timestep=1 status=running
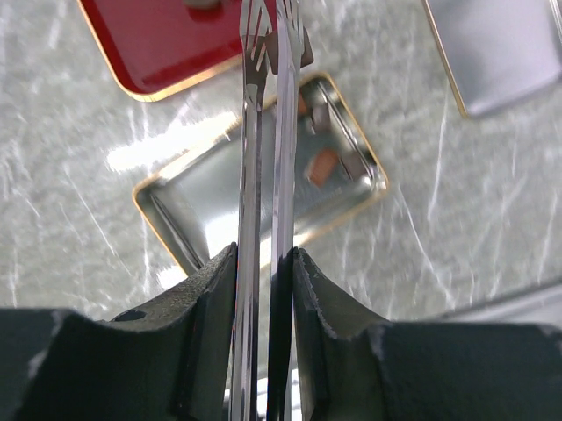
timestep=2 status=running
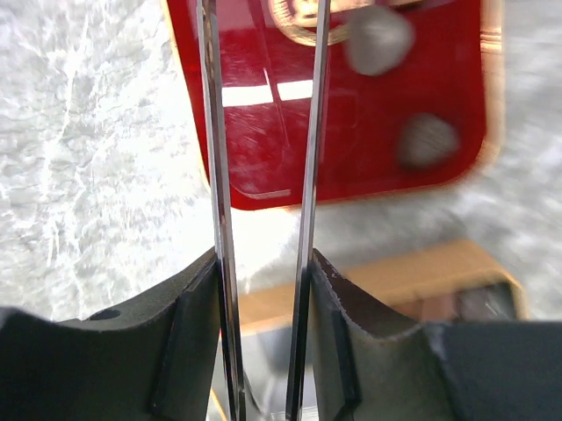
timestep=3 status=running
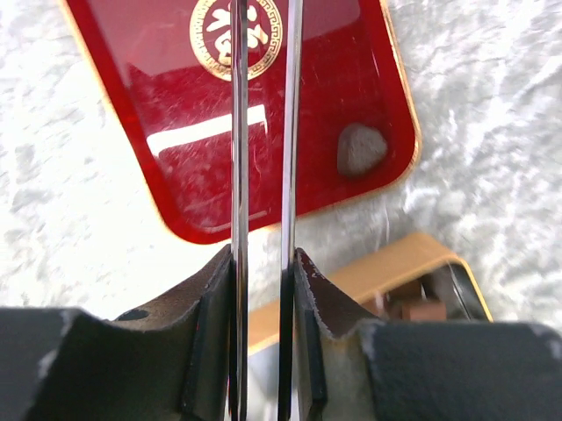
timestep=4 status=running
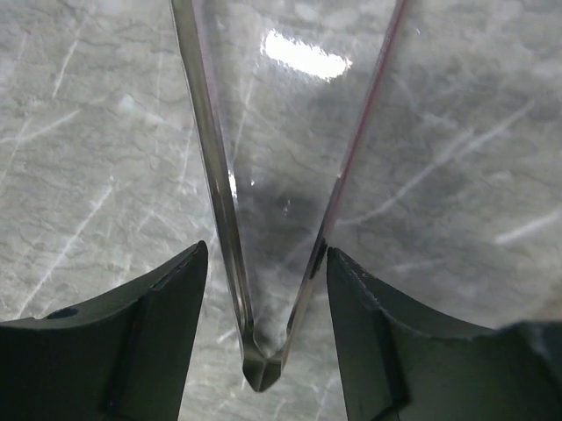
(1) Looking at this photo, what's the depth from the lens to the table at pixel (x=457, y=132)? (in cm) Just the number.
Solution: 13.7
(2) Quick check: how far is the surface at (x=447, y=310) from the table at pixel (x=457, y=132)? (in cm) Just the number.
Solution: 8.3
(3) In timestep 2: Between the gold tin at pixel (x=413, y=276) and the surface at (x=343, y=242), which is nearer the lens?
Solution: gold tin at pixel (x=413, y=276)
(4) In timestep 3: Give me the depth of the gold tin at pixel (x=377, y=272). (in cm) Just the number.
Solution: 21.2
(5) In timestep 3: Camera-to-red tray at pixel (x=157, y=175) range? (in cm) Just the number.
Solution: 22.2
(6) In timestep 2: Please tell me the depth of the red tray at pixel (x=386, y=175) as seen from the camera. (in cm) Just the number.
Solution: 21.3
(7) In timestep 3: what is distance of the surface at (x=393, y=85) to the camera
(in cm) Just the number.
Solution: 20.1
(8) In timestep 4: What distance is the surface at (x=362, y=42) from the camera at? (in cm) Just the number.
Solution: 13.4
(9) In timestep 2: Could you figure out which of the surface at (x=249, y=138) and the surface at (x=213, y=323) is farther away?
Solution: surface at (x=249, y=138)
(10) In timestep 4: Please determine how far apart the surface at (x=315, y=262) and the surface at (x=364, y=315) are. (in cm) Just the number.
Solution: 8.1
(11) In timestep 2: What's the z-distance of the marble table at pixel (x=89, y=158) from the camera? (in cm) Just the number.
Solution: 24.2
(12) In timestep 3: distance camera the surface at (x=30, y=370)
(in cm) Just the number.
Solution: 3.1
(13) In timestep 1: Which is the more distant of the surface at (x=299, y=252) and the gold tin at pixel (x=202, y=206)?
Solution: gold tin at pixel (x=202, y=206)
